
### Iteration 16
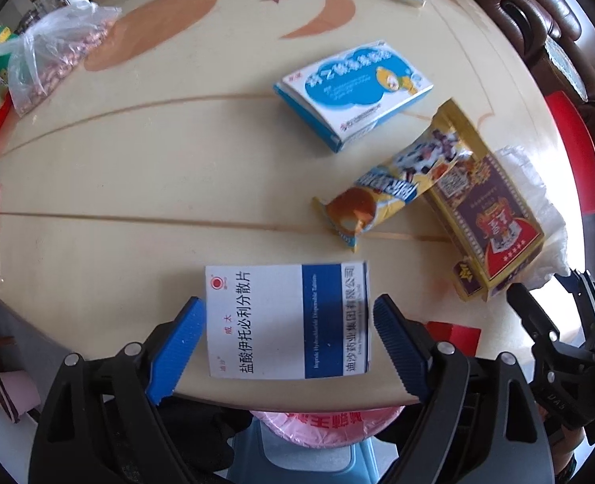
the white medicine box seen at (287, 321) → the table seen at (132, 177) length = 15.0 centimetres

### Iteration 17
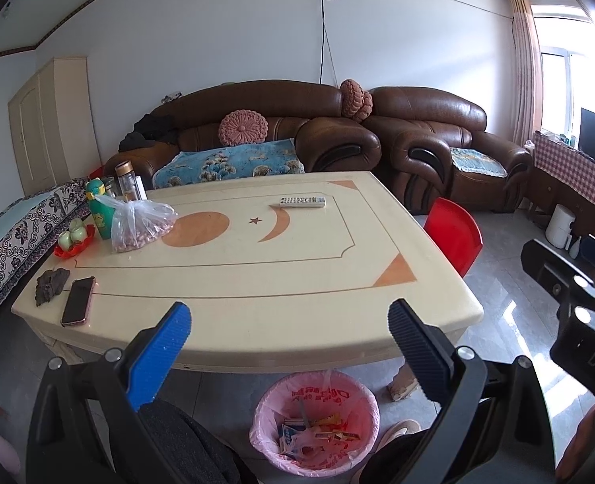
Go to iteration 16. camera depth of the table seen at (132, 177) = 14.8 centimetres
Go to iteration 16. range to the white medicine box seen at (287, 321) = 11.8 centimetres
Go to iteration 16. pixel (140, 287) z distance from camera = 13.9 centimetres
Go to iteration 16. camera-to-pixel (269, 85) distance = 16.2 centimetres
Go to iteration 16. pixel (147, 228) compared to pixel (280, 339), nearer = Pixel (280, 339)
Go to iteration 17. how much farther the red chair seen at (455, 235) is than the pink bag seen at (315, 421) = 9.1 centimetres
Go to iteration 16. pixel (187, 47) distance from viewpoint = 16.8 centimetres
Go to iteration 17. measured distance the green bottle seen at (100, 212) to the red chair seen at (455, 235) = 112.6 centimetres
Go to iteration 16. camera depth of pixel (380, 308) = 10.9 centimetres
